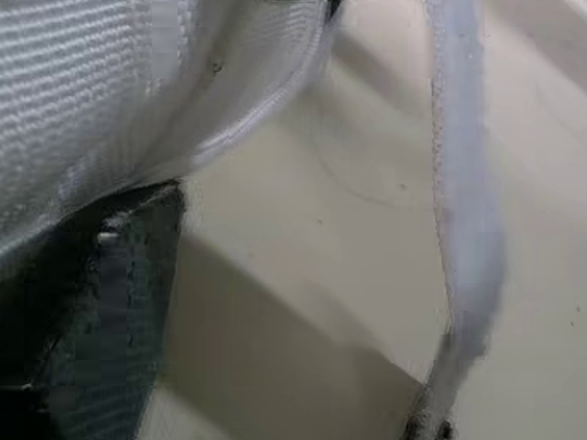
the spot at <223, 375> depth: 9.7cm
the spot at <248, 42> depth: 10.0cm
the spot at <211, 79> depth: 9.9cm
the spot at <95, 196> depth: 9.1cm
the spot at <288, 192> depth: 12.3cm
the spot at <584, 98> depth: 23.3cm
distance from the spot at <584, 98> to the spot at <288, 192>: 16.3cm
